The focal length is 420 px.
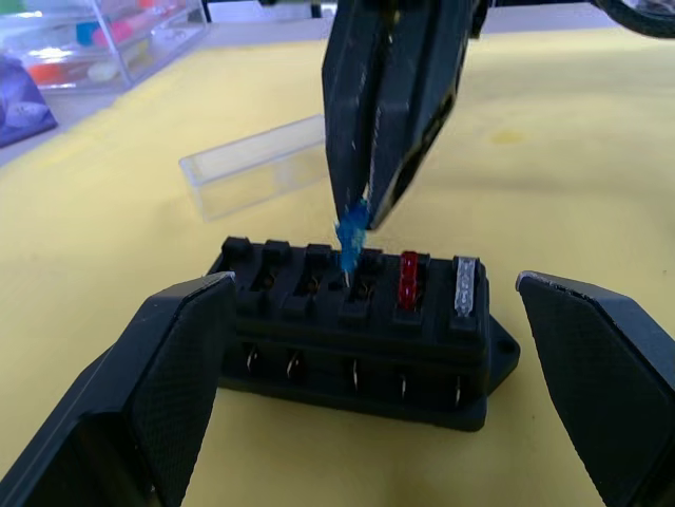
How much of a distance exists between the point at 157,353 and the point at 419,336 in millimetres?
70

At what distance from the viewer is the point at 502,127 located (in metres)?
0.26

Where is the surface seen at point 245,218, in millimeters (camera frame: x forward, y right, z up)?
(211, -45, 17)

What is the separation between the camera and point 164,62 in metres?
0.54

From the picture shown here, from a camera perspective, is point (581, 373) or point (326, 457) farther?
point (326, 457)

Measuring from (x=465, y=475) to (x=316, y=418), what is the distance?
0.04m

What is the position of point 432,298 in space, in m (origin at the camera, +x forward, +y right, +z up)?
(0.121, 0.029, -0.014)

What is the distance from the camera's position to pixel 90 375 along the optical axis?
6.1 centimetres

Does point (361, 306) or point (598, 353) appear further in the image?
point (361, 306)

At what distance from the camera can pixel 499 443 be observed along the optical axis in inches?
4.46

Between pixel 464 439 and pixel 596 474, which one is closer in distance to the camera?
pixel 596 474

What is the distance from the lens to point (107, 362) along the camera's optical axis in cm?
6.2

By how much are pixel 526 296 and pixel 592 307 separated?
0.02 metres

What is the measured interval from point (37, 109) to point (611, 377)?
47.7cm

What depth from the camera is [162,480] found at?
0.208ft

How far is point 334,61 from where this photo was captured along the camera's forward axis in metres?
0.11

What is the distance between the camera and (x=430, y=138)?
103 mm

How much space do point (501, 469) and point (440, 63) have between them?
10.4 centimetres

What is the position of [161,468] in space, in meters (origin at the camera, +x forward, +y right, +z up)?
(0.063, -0.026, -0.034)

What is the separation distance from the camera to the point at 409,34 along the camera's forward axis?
99mm

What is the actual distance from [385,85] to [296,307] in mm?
64
